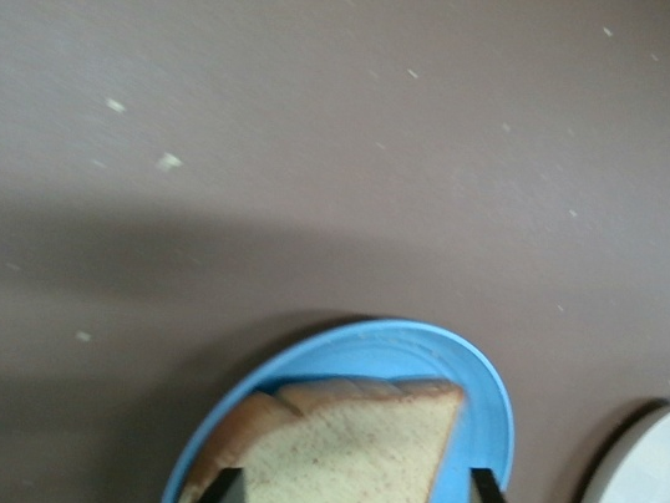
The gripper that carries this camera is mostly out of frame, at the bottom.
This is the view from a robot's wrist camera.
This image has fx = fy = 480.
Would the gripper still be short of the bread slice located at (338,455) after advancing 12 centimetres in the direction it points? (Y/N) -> N.
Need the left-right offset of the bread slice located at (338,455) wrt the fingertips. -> 1.4 centimetres to the left.
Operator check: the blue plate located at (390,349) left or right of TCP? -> Right.
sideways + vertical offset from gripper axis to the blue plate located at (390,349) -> 1.2 centimetres to the right, 3.1 centimetres up.
